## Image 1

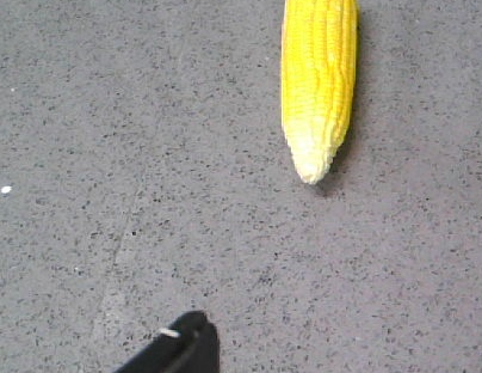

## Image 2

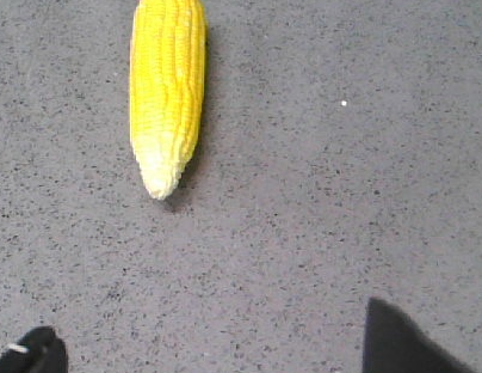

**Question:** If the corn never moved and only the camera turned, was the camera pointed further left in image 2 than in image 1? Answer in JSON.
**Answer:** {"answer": "no"}

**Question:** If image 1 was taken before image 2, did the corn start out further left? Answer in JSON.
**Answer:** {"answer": "no"}

